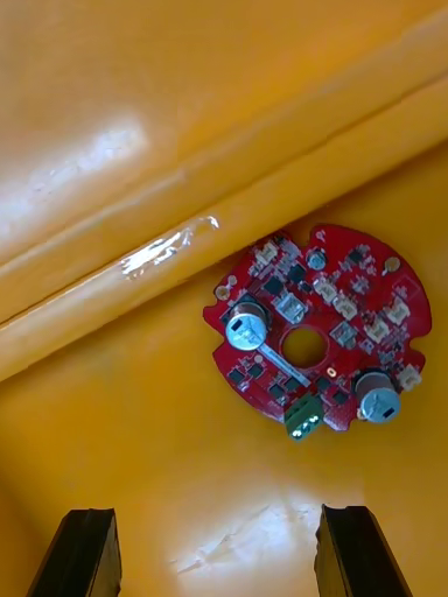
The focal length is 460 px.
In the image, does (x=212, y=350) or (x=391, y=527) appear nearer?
(x=212, y=350)

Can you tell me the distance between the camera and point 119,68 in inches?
7.11

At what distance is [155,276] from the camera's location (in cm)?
13.4

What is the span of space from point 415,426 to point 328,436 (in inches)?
1.62

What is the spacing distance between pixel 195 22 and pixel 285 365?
0.470ft

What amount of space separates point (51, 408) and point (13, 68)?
14.5 centimetres

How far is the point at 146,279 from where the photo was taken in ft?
0.439

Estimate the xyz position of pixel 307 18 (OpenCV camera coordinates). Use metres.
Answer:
(0.032, -0.108, 0.177)

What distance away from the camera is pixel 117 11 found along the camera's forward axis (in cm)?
17.6

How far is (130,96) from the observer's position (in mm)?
183

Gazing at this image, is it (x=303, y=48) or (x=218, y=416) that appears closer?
(x=303, y=48)

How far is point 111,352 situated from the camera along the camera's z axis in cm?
20.5

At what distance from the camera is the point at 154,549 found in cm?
22.6

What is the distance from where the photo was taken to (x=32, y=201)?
191mm

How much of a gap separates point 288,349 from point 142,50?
0.445 feet

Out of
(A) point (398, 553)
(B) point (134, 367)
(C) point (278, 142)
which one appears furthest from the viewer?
(A) point (398, 553)

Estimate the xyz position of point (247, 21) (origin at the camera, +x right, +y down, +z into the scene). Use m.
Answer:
(0.009, -0.107, 0.177)
